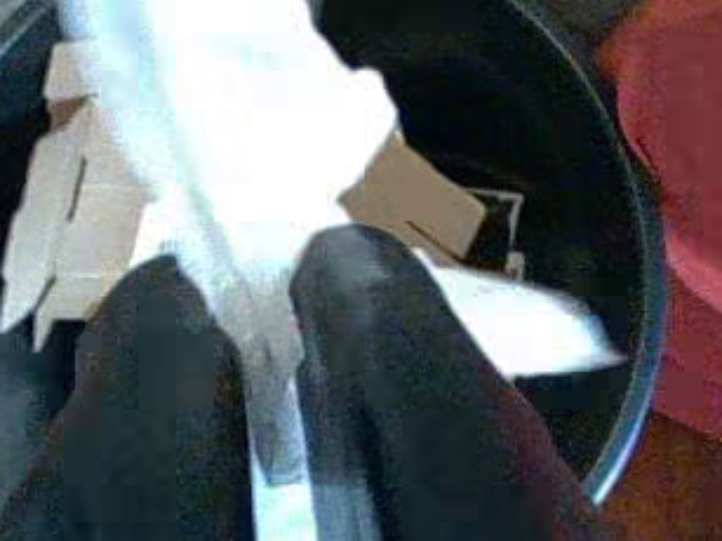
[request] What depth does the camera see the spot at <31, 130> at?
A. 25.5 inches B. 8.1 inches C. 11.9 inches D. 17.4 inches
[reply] D
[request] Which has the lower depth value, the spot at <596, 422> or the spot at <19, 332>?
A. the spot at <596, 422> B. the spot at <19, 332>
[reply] A
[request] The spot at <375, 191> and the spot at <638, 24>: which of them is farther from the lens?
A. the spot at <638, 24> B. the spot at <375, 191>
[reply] B
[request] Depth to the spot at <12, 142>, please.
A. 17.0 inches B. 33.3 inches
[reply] A
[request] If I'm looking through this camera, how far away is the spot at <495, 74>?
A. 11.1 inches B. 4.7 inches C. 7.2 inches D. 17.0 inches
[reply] D
